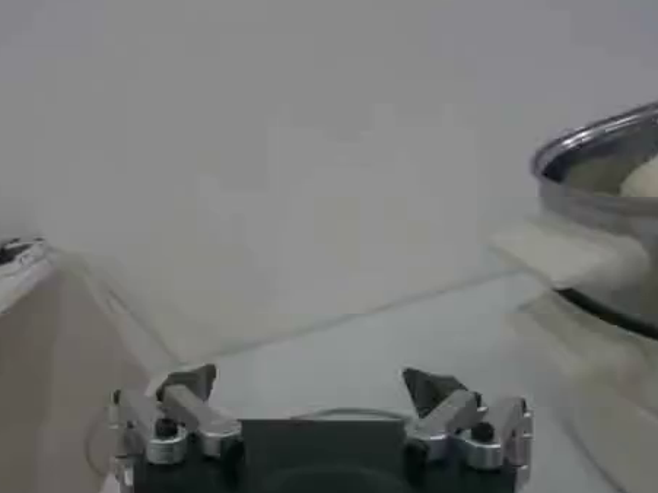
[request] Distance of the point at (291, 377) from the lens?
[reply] Roughly 22.6 inches from the viewpoint.
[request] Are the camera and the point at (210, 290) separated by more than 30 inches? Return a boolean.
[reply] False
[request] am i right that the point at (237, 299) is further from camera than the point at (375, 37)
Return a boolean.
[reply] True
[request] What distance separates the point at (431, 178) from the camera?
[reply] The depth is 24.6 inches.
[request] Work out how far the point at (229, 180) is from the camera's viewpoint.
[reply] 23.8 inches from the camera.
